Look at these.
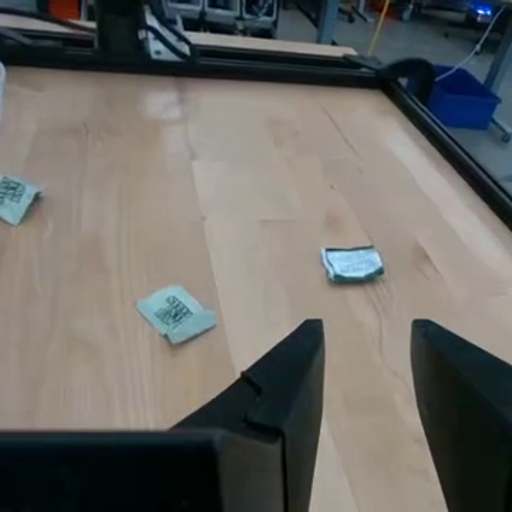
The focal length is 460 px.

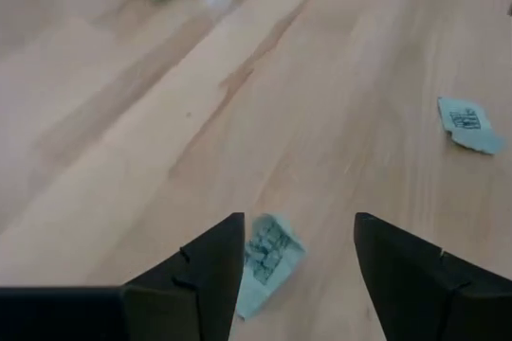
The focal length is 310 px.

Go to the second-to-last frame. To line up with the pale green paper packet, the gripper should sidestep left.
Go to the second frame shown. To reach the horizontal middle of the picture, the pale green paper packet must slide left.
